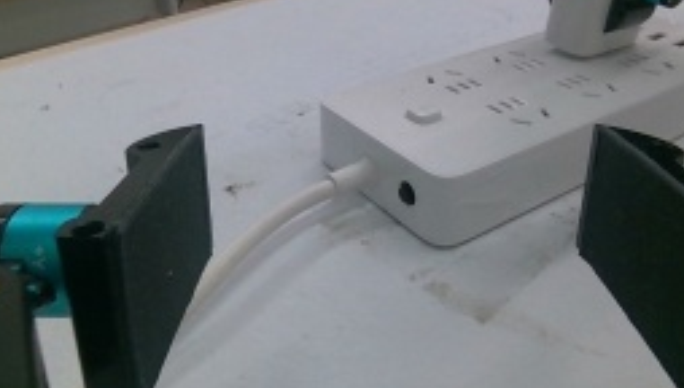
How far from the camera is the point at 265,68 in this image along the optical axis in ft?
1.201

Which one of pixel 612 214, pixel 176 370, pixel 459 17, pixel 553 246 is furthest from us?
pixel 459 17

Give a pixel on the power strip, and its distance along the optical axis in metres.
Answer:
(526, 125), 0.219 metres

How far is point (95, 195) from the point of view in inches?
9.79

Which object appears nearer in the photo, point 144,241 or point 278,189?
point 144,241

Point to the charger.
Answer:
(588, 4)

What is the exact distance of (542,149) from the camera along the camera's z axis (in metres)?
0.210

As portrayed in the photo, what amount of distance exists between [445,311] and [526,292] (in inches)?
1.08

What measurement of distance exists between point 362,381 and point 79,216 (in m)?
0.104

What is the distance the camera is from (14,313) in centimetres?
6.2

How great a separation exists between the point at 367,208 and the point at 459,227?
4.2 cm

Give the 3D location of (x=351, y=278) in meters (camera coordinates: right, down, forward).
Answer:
(0.003, 0.028, 0.197)

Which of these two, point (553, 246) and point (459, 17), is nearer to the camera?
point (553, 246)

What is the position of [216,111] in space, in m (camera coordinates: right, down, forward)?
(-0.068, -0.045, 0.315)

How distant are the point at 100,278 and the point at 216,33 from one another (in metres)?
0.387

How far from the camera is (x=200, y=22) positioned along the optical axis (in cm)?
45.4

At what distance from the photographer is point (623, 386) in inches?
6.14

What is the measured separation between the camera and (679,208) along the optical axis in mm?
81

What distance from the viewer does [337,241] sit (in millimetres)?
214
